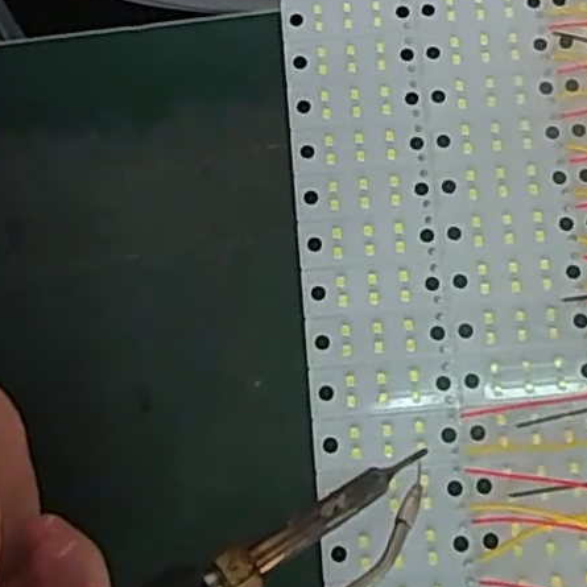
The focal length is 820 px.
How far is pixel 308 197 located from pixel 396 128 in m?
0.038

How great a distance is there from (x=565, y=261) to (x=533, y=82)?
6.3 centimetres

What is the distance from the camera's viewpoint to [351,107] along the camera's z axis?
276 mm

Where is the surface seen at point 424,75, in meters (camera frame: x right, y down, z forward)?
(0.045, -0.075, 0.278)

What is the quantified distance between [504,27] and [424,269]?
0.298ft

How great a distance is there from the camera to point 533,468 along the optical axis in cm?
25.4

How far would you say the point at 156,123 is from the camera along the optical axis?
0.924 feet

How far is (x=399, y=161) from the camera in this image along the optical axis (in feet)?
0.897

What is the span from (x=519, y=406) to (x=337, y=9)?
0.484 ft

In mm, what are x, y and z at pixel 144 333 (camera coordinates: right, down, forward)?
(-47, 12, 268)

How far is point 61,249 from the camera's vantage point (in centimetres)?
27.8

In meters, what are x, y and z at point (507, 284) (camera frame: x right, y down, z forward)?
(0.069, -0.003, 0.264)

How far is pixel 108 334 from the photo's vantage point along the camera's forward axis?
0.268 meters

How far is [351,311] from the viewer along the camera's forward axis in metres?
0.266

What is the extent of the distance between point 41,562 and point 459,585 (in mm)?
120

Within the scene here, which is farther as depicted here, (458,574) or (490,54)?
(490,54)

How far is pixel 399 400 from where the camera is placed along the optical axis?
0.260m

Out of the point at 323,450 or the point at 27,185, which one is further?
the point at 27,185

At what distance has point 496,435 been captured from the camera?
25.7 centimetres
